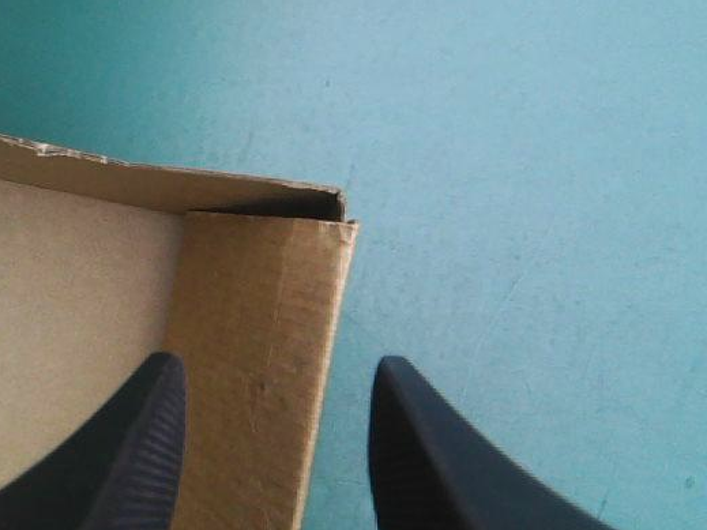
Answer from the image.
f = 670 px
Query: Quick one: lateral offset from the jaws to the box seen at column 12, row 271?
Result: 10.6 centimetres left.
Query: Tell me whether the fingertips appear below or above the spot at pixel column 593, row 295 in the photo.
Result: Below.
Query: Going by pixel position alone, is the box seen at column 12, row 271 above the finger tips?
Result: Yes.
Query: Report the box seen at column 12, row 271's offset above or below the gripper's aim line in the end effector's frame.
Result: 4.1 centimetres down.
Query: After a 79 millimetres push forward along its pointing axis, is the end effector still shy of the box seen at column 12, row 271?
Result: Yes.
